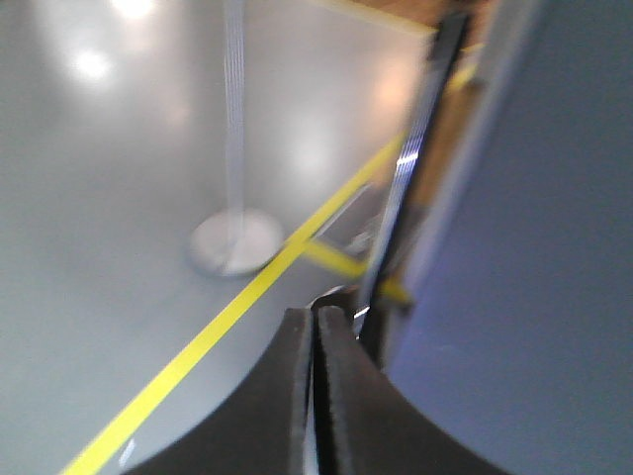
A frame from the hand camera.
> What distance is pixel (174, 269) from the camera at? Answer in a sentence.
I'd estimate 1441mm.
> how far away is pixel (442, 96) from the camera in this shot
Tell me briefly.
Maybe 892mm.
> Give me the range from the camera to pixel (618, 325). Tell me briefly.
Roughly 545mm from the viewpoint.
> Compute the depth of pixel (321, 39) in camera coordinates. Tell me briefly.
Roughly 3239mm from the viewpoint.
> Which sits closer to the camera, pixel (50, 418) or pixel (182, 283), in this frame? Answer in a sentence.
Pixel (50, 418) is closer.
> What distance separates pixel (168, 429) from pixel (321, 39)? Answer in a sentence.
It comes to 2742mm.
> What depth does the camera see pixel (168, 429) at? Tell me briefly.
Estimated at 1065mm.
